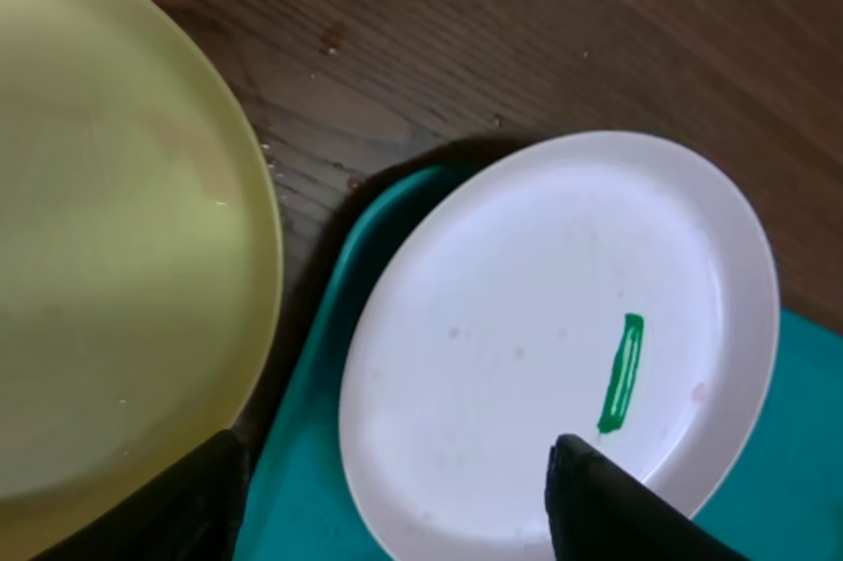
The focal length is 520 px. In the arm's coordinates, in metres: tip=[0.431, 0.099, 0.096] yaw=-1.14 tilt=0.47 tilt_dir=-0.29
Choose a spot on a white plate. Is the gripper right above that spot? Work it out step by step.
White plate: at (525, 322)
Spot straight below the gripper: (306, 335)
Offset right in the image ~ 0.089 m
Offset up in the image ~ 0.001 m
Image right, in the arm's axes = (cos(yaw), sin(yaw)) = (cos(-1.14), sin(-1.14)) = (0.418, -0.909)
Image up, in the arm's axes = (-sin(yaw), cos(yaw)) = (0.909, 0.418)
Move = offset right * image right + offset up * image up = 0.089 * (0.418, -0.909) + 0.001 * (0.909, 0.418) = (0.038, -0.080) m
Target = tip + move = (0.431, 0.099) + (0.038, -0.080) = (0.469, 0.019) m
Length of the move = sqrt(0.038**2 + (-0.080)**2) = 0.089 m
Lined up (within 0.02 m)? 0.089 >= 0.02, so no
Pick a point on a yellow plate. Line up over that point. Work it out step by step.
Yellow plate: at (44, 256)
Spot straight below the gripper: (306, 335)
Offset right in the image ~ -0.083 m
Offset up in the image ~ 0.030 m
Image right, in the arm's axes = (cos(yaw), sin(yaw)) = (cos(-1.14), sin(-1.14)) = (0.418, -0.909)
Image up, in the arm's axes = (-sin(yaw), cos(yaw)) = (0.909, 0.418)
Move = offset right * image right + offset up * image up = -0.083 * (0.418, -0.909) + 0.030 * (0.909, 0.418) = (-0.007, 0.088) m
Target = tip + move = (0.431, 0.099) + (-0.007, 0.088) = (0.424, 0.187) m
Length of the move = sqrt((-0.007)**2 + 0.088**2) = 0.088 m
Lined up to begin with (within 0.02 m)? 0.088 >= 0.02, so no
